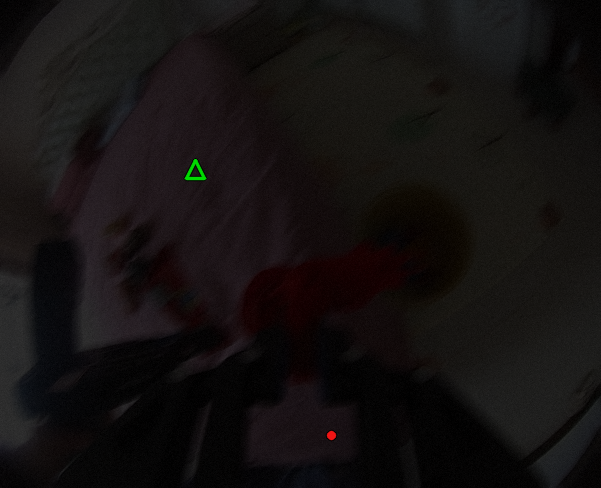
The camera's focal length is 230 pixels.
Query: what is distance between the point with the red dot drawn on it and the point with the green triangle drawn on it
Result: The distance is about 51.1 cm.
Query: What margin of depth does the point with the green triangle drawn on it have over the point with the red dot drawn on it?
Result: The point with the green triangle drawn on it sits 21.7 cm further back.
